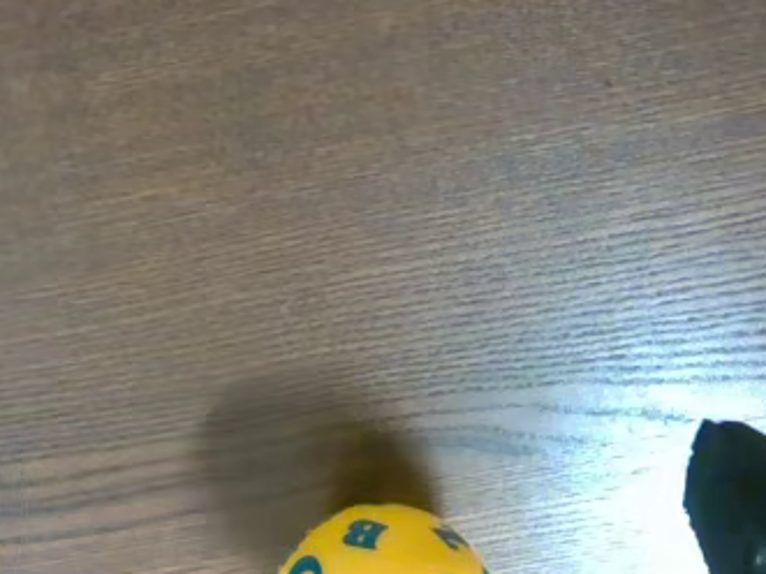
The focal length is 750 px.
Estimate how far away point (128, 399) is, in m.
0.230
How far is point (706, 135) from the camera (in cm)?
21.6
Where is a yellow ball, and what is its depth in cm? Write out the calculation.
Position in the image: (383, 554)
Endpoints: (295, 552), (475, 552)
Size in the image = 475 - 295 = 180 px
True size ≈ 4.9 cm
Depth = focal length × true size / size in the image = 750 × 4.9 / 180 = 20.4 cm
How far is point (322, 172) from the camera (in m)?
0.217
